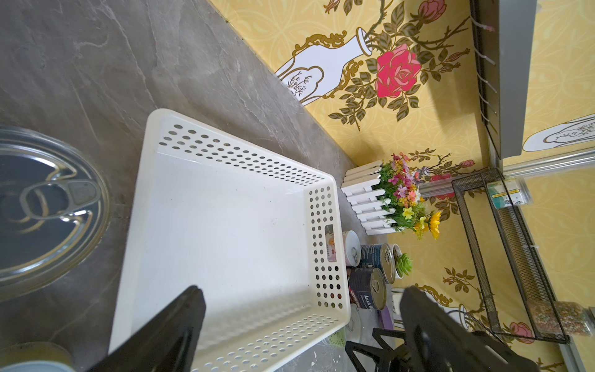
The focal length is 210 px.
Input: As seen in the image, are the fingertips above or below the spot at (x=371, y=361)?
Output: above
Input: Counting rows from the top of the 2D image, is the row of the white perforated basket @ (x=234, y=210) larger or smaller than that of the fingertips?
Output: smaller
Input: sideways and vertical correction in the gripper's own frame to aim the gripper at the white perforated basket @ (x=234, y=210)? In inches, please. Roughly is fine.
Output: left 4 inches; down 4 inches
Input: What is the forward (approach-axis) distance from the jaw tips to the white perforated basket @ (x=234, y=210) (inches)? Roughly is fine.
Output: 8 inches
